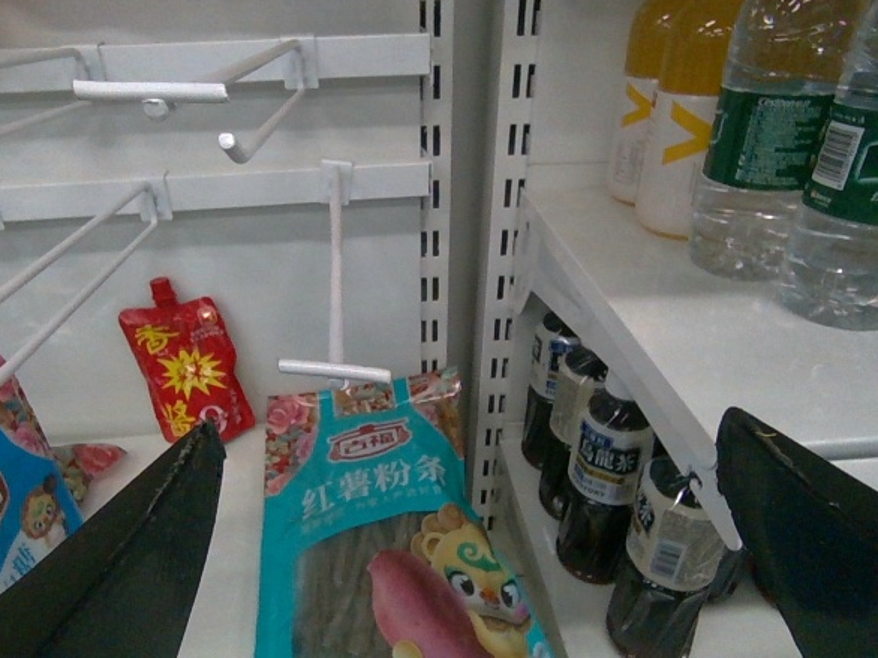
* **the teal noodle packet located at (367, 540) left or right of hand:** Left
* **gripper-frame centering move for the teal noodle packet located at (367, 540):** 4.0cm left / 30.2cm down
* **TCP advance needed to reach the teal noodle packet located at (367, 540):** 22.4cm
